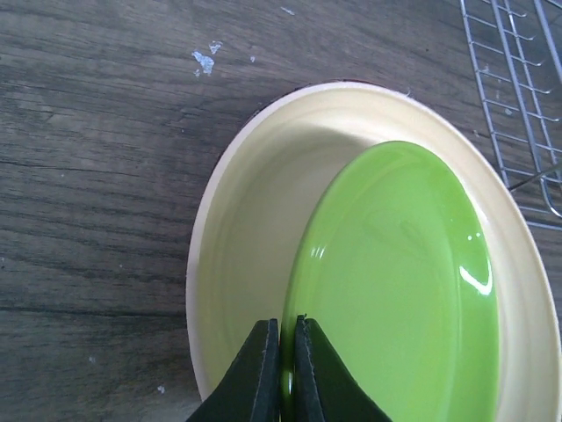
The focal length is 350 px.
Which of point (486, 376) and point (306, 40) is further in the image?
point (306, 40)

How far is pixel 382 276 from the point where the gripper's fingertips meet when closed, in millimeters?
65

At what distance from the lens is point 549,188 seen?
0.30m

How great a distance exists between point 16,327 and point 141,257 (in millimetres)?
52

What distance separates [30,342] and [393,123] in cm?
20.2

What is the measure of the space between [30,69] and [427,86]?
27.1 cm

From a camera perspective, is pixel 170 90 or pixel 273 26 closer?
pixel 170 90

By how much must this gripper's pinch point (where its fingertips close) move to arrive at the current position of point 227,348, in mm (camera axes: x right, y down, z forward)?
(-25, 23, 53)

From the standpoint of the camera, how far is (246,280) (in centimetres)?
16.5

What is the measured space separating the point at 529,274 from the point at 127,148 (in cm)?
23.0

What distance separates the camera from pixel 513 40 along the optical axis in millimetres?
371

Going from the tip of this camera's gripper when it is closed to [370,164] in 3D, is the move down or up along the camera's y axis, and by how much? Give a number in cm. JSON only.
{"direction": "up", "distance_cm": 5.4}

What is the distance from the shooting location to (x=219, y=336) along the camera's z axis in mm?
148

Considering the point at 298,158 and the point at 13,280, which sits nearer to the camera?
the point at 13,280

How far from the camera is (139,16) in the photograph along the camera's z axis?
197 millimetres

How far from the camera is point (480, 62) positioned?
330mm

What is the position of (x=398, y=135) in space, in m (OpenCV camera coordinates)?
(0.067, -0.046, 0.202)

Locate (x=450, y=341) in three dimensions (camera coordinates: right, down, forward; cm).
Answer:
(8.1, 6.2, 16.6)

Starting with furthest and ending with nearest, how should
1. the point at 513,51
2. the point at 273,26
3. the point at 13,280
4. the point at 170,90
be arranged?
the point at 513,51 > the point at 273,26 > the point at 170,90 > the point at 13,280

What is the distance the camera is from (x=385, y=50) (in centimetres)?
27.7

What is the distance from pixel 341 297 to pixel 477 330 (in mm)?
92

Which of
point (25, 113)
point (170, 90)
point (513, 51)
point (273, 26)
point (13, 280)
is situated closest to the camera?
point (13, 280)

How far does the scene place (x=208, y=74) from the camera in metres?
0.20

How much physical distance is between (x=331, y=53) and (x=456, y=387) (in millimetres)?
224

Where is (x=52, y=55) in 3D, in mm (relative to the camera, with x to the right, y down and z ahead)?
(-116, -79, 170)

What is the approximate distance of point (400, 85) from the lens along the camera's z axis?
27.0 cm

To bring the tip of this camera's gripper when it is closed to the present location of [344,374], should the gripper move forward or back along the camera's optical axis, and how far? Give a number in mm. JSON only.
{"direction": "back", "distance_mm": 33}
